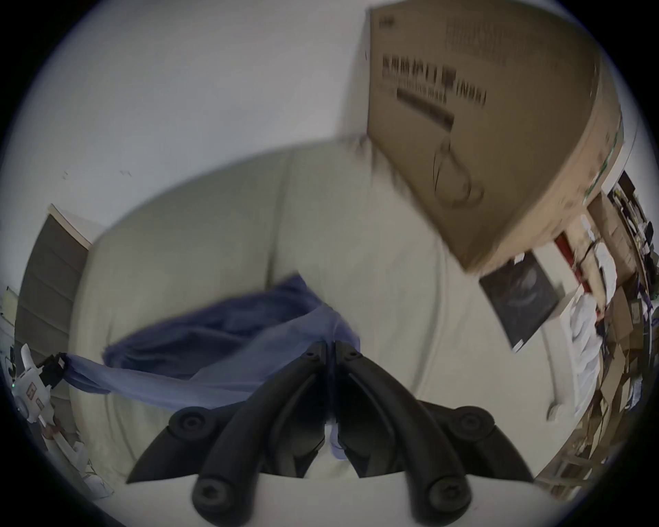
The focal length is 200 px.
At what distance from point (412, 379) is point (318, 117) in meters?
0.721

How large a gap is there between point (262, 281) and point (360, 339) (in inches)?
7.41

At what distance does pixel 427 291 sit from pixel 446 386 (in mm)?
160

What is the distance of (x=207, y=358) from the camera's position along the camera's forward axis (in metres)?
0.243

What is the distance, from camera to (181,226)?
0.416 m

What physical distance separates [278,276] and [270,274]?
0.015 metres

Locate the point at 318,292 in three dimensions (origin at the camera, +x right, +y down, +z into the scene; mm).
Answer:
(-17, 46, 310)

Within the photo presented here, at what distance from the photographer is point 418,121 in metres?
0.316

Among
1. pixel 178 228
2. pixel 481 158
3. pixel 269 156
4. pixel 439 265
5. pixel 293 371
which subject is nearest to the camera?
pixel 293 371

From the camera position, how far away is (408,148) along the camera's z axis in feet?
1.298

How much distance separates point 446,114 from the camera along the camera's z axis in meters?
0.235

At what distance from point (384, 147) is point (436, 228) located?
0.314 meters

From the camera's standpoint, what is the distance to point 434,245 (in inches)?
13.57

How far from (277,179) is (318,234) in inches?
8.72

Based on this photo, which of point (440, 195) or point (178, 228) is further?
point (178, 228)

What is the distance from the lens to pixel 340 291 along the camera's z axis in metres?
0.309

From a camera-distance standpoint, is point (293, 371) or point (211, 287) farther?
point (211, 287)

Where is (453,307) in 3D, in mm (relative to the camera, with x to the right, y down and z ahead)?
(210, 73, 282)

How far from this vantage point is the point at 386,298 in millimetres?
298

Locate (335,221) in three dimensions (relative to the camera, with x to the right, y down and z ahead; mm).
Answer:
(13, -84, 383)

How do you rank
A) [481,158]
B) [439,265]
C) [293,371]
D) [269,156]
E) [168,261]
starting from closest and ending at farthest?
[293,371]
[481,158]
[439,265]
[168,261]
[269,156]

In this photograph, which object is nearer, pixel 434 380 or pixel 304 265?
pixel 434 380

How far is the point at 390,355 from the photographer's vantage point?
0.254 meters
